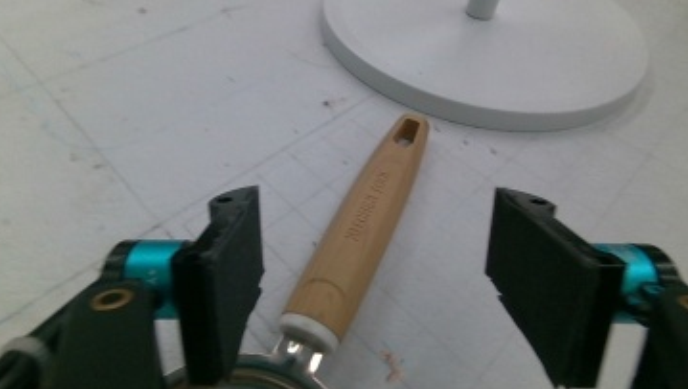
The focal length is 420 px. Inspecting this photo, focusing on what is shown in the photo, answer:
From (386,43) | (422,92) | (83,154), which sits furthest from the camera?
(386,43)

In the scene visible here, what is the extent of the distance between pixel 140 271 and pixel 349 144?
0.141 m

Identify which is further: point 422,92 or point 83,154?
point 422,92

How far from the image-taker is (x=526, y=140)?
0.706 feet

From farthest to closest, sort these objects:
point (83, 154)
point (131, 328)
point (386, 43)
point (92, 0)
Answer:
point (92, 0) → point (386, 43) → point (83, 154) → point (131, 328)

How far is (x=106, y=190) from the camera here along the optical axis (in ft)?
0.575

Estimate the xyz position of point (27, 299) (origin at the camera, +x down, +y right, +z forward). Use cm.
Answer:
(3.7, -11.1, 14.2)

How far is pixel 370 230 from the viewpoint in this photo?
15.0cm

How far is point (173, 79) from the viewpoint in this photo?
228 mm

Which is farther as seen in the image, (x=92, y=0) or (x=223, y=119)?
(x=92, y=0)

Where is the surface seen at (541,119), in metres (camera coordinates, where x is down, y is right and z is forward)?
(-0.038, 0.101, 0.215)

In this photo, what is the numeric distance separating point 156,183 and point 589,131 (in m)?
0.219

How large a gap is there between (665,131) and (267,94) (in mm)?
217

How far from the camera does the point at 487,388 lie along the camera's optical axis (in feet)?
0.443

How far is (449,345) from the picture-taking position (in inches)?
5.63

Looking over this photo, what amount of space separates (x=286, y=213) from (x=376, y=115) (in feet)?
0.257

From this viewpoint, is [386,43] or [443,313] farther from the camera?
[386,43]

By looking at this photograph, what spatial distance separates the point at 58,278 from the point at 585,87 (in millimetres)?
266

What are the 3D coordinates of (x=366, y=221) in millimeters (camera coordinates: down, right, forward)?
(10, 8, 152)

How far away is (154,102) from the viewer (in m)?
0.214

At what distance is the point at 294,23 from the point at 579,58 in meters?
0.178

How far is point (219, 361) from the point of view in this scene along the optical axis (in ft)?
0.235

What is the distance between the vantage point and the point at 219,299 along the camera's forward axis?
71 mm
